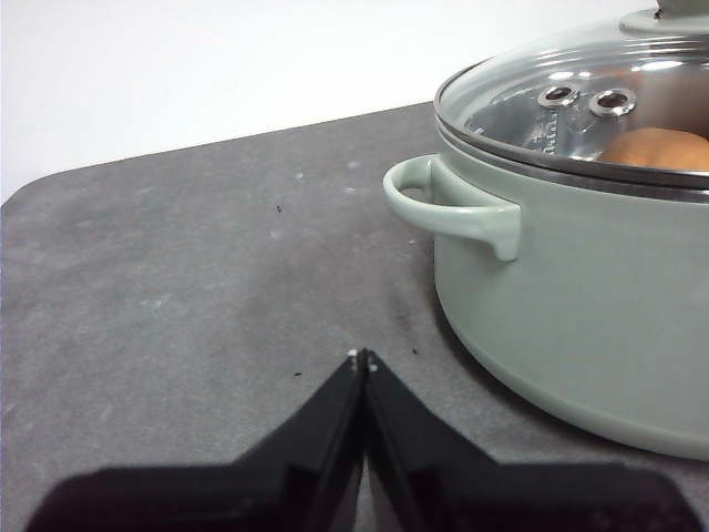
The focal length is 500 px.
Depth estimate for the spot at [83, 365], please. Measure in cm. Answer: In camera coordinates, the spot at [83, 365] has a depth of 34.2 cm.
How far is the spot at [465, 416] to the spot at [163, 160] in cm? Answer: The estimated distance from the spot at [163, 160] to the spot at [465, 416] is 58.8 cm.
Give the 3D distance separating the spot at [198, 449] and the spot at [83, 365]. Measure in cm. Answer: The spot at [198, 449] and the spot at [83, 365] sit about 12.9 cm from each other.
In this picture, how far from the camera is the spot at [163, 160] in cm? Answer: Looking through the camera, the spot at [163, 160] is about 69.6 cm away.
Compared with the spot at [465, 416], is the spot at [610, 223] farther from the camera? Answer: No
